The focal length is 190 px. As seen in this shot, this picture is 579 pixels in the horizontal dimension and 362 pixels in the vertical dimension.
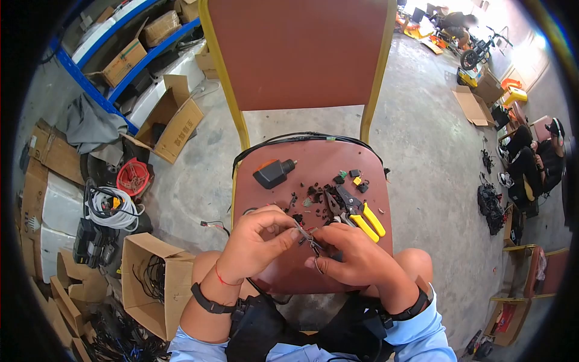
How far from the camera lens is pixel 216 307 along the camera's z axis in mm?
231

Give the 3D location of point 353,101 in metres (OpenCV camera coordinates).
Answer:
(0.168, -0.235, 0.472)

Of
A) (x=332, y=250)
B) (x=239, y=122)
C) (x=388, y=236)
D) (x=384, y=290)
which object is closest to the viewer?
(x=384, y=290)

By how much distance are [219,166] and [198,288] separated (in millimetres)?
810

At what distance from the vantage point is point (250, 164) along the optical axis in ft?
1.501

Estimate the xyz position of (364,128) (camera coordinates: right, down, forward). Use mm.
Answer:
(207, -163, 503)

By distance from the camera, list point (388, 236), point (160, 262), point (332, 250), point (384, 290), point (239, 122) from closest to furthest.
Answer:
1. point (384, 290)
2. point (332, 250)
3. point (388, 236)
4. point (239, 122)
5. point (160, 262)

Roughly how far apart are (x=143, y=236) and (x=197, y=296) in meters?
0.663

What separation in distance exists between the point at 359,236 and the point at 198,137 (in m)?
1.100

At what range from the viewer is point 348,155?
1.517 ft

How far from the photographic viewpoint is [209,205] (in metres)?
0.894

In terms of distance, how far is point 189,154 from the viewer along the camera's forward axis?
3.246 feet

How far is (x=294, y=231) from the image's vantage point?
0.828ft

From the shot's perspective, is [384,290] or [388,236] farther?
[388,236]

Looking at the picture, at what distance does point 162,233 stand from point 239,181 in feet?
2.618

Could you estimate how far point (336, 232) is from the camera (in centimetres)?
25.3

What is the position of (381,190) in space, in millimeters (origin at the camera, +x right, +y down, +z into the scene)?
(218, 16, 428)

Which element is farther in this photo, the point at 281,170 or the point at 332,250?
the point at 281,170

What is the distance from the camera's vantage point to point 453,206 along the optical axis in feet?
2.691

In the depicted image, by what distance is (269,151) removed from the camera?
47.5 centimetres

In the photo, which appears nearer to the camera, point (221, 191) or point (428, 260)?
point (428, 260)

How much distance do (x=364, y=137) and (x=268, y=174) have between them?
31.7cm

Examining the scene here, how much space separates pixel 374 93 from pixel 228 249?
0.471m
